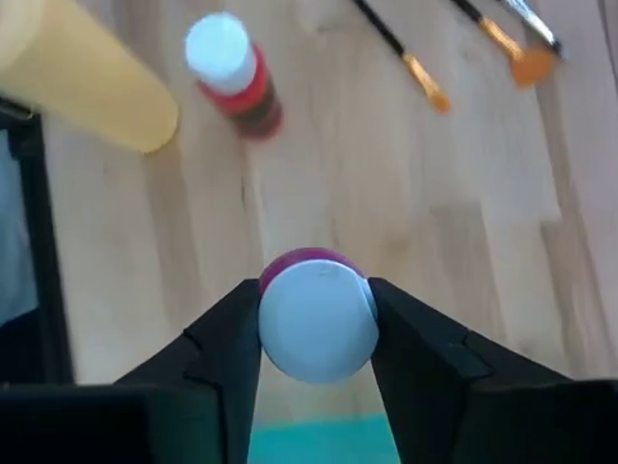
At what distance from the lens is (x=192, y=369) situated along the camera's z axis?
0.200 ft

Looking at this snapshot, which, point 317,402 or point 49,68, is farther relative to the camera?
point 317,402

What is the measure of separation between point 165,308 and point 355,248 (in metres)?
0.128

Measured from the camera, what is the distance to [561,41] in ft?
0.841

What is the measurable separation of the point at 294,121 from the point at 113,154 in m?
0.123

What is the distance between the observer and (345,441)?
0.257 m

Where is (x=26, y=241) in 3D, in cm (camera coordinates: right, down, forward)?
(-19.4, 0.7, 27.5)

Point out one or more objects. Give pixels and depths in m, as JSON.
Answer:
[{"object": "small white-capped paint bottle", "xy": [316, 316], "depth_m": 0.090}]

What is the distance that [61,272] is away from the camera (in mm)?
273

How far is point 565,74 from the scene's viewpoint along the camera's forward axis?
25.6 cm

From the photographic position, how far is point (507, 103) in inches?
10.14

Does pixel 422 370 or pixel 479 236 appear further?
pixel 479 236

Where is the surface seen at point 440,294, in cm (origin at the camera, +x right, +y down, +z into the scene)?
(7.9, 3.7, 25.7)

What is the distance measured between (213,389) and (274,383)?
21.7 centimetres

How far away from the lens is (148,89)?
9.06 inches

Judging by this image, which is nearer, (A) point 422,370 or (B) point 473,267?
(A) point 422,370

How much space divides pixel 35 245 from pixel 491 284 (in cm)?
29.6

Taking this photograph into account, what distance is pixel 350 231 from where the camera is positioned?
0.858 feet
